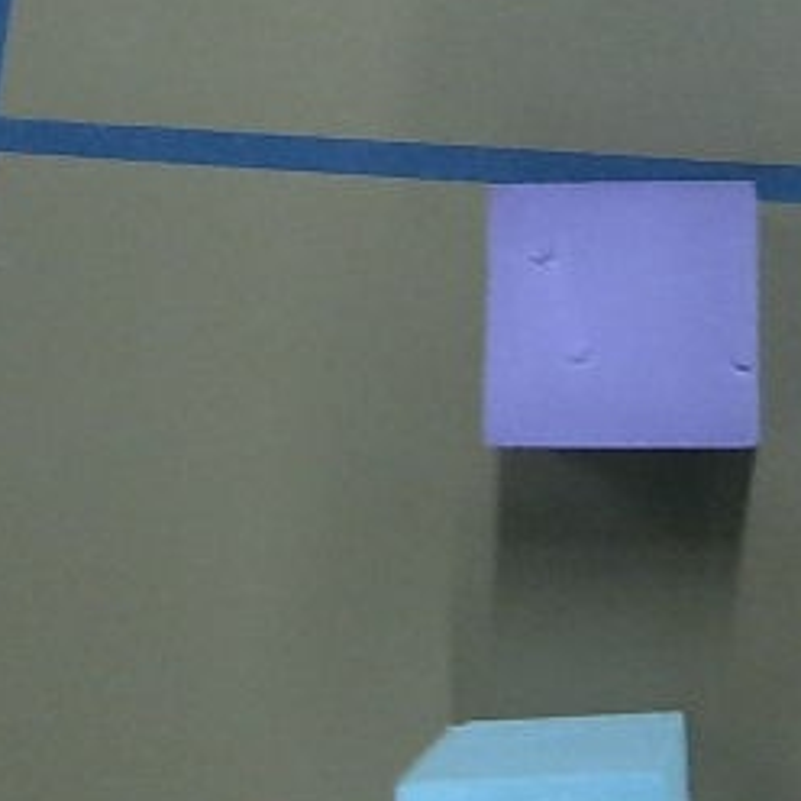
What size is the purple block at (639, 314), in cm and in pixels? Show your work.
Real span ~ 6.2 cm
Opposite edges: (489, 314), (754, 314)
Span in pixels = 754 - 489 = 265 px
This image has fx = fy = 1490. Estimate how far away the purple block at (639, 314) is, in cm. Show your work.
Distance from the camera = focal length * real span / span in pixels = 1490 * 6.2 / 265 = 34.9 cm
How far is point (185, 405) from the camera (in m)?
0.419
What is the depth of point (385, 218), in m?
0.420
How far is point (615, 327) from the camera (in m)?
0.345
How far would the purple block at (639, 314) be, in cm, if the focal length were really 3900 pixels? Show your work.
Distance from the camera = focal length * real span / span in pixels = 3900 * 6.2 / 265 = 91.2 cm
